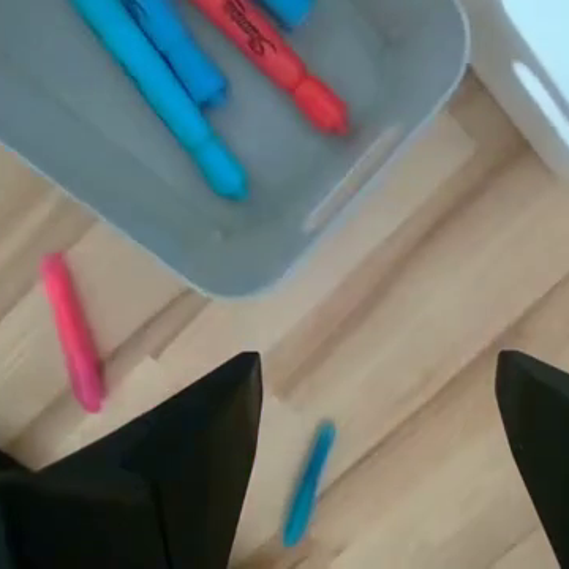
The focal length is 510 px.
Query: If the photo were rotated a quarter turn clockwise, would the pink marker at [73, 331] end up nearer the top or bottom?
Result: Top.
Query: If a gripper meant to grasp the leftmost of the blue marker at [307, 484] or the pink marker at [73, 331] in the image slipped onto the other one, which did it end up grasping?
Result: The blue marker.
